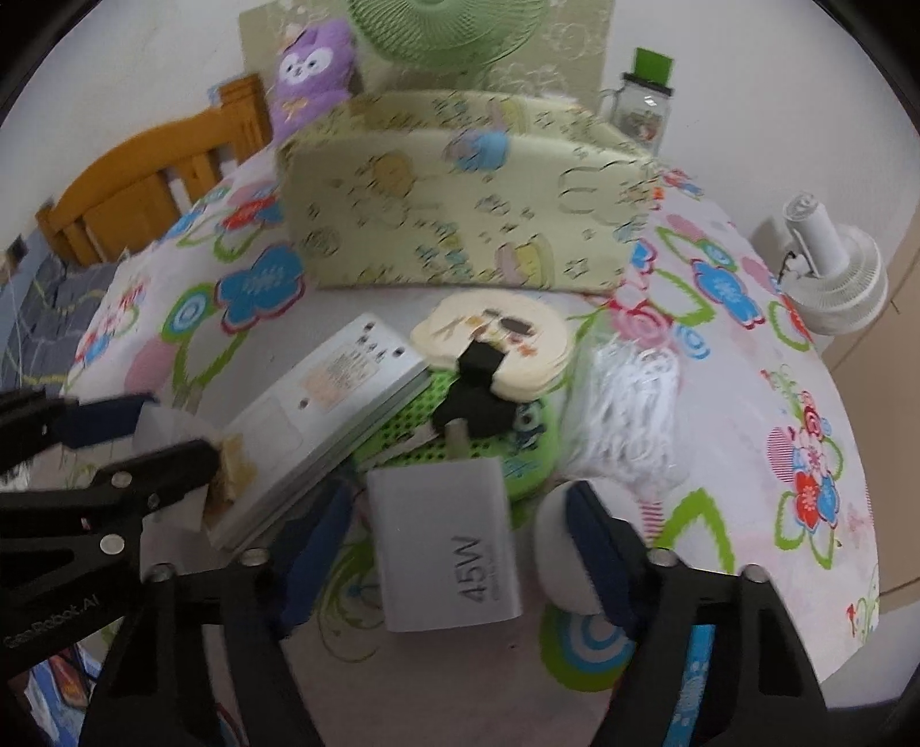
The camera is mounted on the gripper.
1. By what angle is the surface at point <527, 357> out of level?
Roughly 12°.
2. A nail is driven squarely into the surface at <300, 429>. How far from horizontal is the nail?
Roughly 85°.
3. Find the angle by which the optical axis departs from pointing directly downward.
Roughly 36°.
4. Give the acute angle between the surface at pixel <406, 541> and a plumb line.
Roughly 84°.
